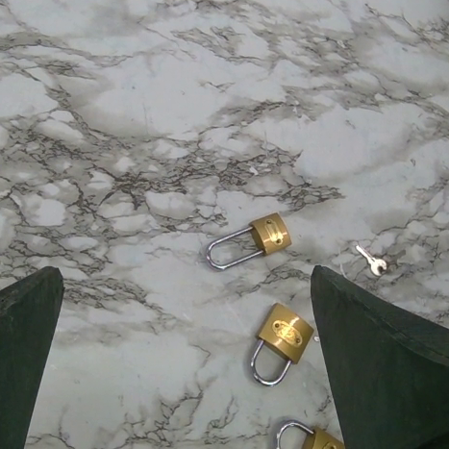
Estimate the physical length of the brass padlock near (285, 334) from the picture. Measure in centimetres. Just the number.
5.7
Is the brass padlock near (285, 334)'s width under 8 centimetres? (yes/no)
Yes.
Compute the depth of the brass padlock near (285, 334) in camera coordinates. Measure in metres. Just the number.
0.312
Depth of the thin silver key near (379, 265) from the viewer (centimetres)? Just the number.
37.3
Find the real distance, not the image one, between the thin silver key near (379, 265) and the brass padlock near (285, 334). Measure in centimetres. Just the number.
12.3
